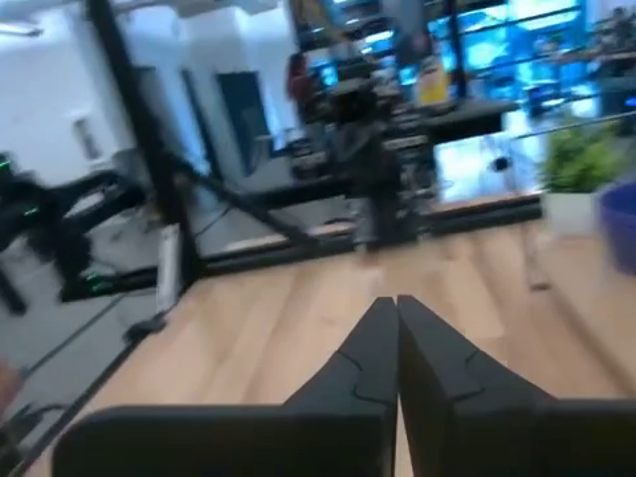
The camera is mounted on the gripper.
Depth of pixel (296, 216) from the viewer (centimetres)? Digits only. 97.9
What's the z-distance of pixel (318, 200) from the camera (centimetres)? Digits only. 105.3
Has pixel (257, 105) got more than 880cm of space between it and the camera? nope
